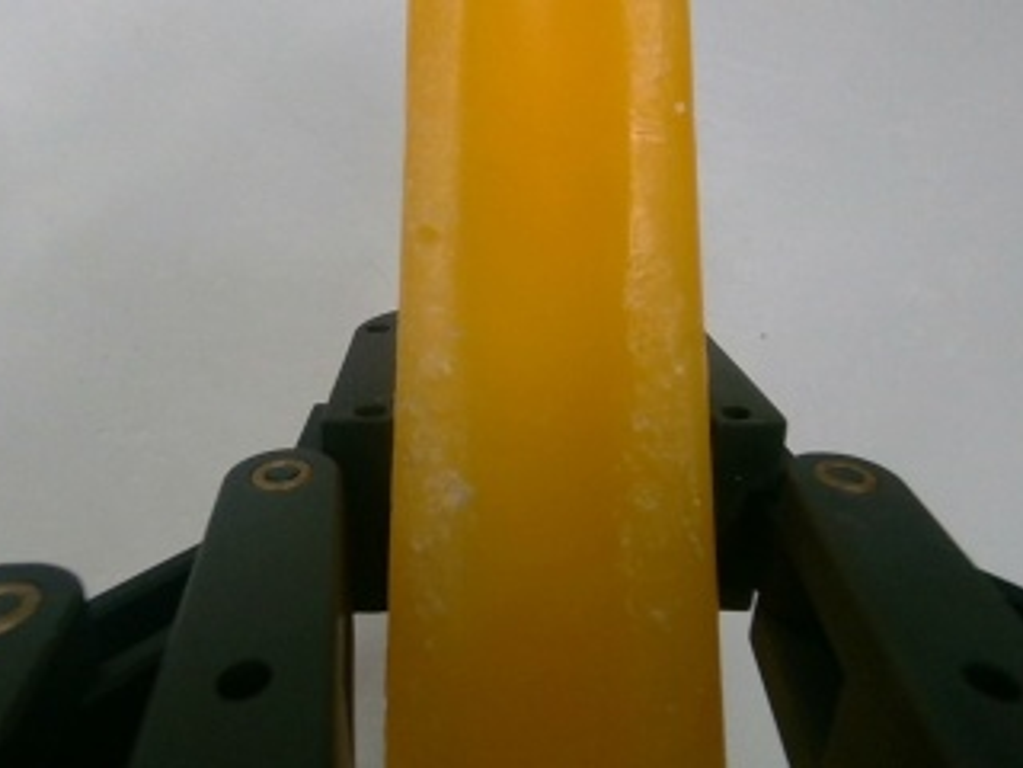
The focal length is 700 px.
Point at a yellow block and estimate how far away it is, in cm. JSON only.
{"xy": [551, 545], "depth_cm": 7.2}
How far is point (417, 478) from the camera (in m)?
0.07
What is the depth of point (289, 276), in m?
0.18
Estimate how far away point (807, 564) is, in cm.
6.9
